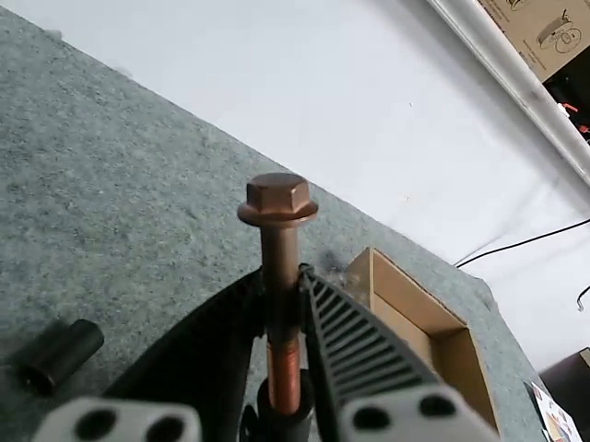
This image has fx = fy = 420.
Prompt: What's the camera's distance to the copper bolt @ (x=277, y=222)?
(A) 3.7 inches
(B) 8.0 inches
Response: (A) 3.7 inches

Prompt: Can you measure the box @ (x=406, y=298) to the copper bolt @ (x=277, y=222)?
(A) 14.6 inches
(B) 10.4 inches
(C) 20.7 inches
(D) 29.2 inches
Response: (A) 14.6 inches

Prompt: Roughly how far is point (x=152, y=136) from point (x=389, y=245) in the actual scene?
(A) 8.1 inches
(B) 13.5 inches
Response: (B) 13.5 inches

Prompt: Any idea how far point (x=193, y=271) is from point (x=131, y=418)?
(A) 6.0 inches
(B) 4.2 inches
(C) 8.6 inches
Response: (C) 8.6 inches

